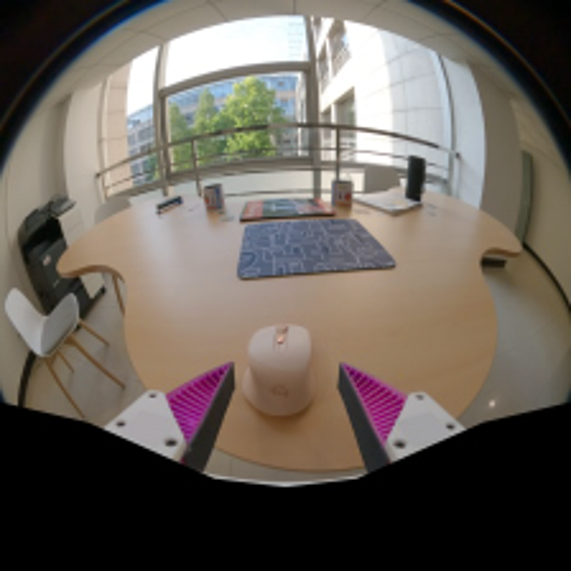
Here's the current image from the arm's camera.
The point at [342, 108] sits 1.689 meters from the camera.
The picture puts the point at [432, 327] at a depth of 0.262 meters.
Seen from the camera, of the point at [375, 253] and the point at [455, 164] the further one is the point at [455, 164].
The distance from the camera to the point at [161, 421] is 0.072 meters.
